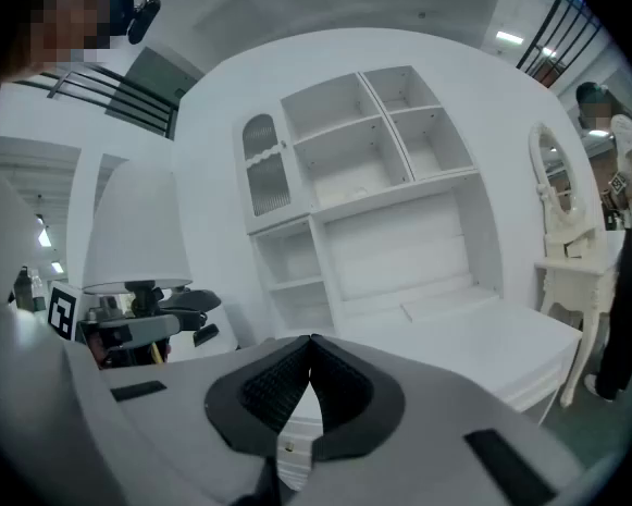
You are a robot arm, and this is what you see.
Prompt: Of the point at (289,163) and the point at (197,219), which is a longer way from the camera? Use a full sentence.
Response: In this photo, of the point at (289,163) and the point at (197,219), the more distant one is the point at (197,219).

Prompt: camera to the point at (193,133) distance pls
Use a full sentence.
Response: Seen from the camera, the point at (193,133) lies at a depth of 1.190 m.

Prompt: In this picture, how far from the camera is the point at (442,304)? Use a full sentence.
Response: From the viewpoint of this photo, the point at (442,304) is 0.590 m away.

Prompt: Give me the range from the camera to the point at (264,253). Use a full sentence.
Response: The distance from the camera to the point at (264,253) is 0.726 m.

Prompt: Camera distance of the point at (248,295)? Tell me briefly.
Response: The point at (248,295) is at a depth of 1.034 m.

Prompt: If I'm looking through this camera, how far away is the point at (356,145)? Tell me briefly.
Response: The depth of the point at (356,145) is 0.701 m.

